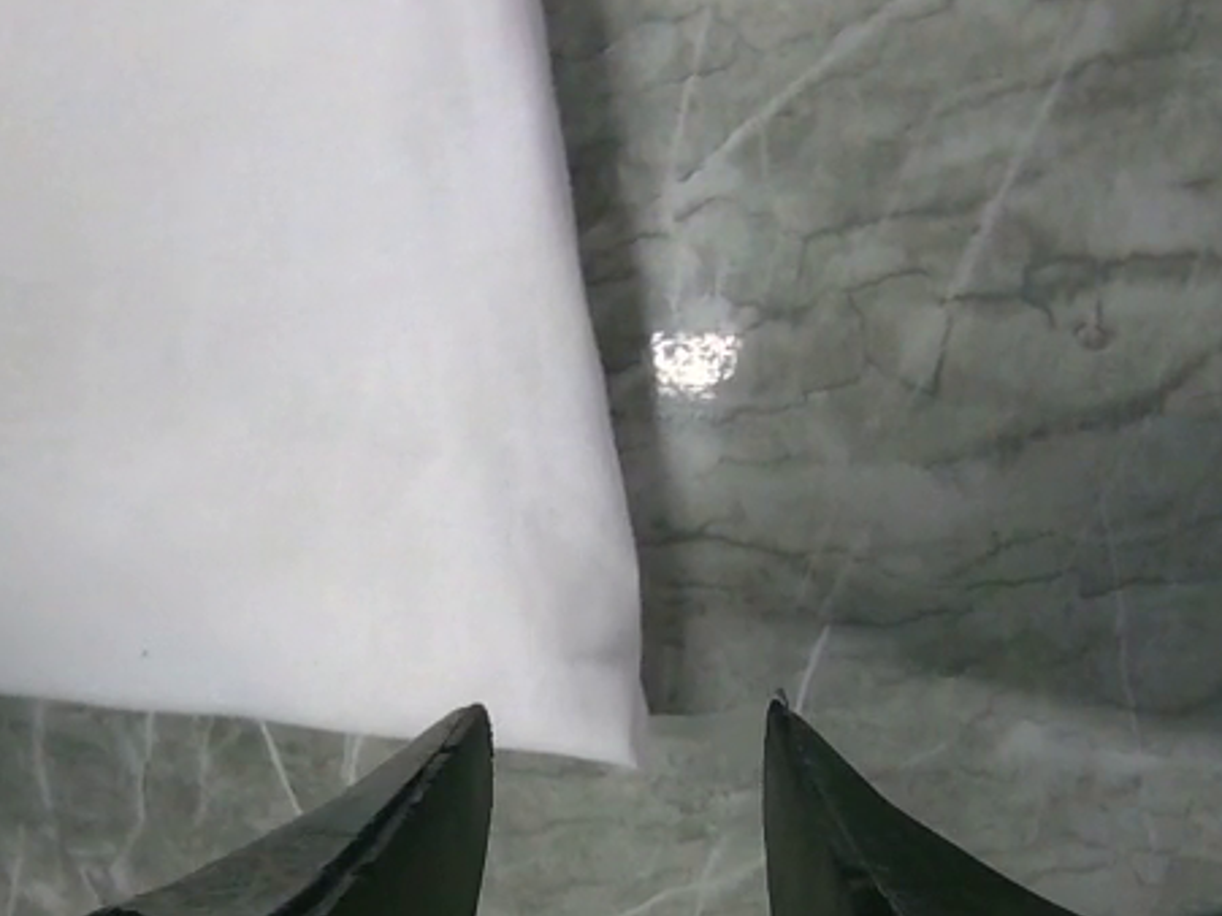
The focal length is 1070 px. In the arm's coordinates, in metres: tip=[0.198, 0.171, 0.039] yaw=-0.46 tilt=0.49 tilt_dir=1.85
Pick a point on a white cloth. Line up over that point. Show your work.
White cloth: pixel (191, 383)
Going straight down, the gripper lands at: (694, 634)
Gap right in the image: about -0.081 m
Gap up in the image: about 0.038 m
Image right, in the arm's axes = (cos(yaw), sin(yaw)) = (cos(-0.46), sin(-0.46)) = (0.896, -0.444)
Image up, in the arm's axes = (-sin(yaw), cos(yaw)) = (0.444, 0.896)
Move = gap right * image right + gap up * image up = -0.081 * (0.896, -0.444) + 0.038 * (0.444, 0.896) = (-0.056, 0.070) m
Target = tip + move = (0.198, 0.171) + (-0.056, 0.070) = (0.142, 0.241) m
Length of the move = sqrt((-0.056)^2 + 0.070^2) = 0.090 m
Already lined up (within 0.02 m)? 0.090 >= 0.02, so no
